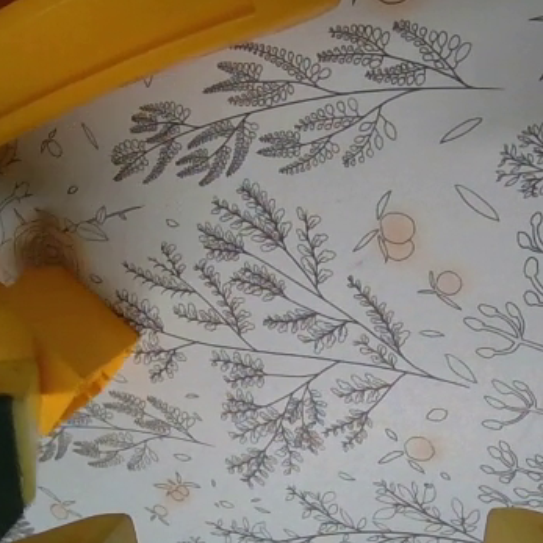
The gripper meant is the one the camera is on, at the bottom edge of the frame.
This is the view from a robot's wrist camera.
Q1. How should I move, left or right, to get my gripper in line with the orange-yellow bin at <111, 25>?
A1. Left

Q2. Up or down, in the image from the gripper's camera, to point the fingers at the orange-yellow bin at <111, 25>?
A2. Up

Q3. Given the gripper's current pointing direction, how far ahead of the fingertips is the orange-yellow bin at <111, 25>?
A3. Approx. 7.1 centimeters

